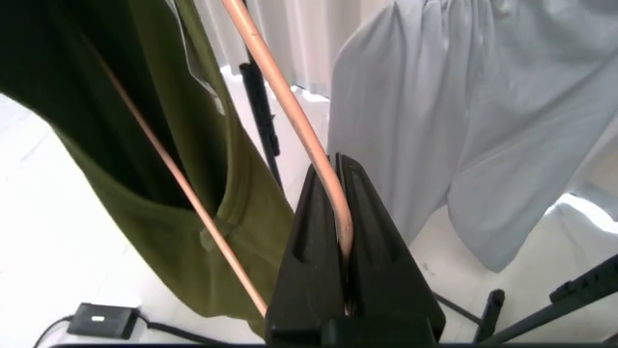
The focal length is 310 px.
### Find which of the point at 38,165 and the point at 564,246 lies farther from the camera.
Looks like the point at 38,165.

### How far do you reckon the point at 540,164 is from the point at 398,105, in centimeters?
About 35.8cm, straight-line.

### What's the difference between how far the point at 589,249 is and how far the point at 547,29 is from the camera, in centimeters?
About 72.1cm.

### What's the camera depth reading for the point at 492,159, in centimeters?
54.4cm from the camera.

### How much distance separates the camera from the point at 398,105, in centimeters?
Roughly 37.0cm.

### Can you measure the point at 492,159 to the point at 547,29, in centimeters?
25.2cm or so.

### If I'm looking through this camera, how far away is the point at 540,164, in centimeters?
I'd say 54.9cm.

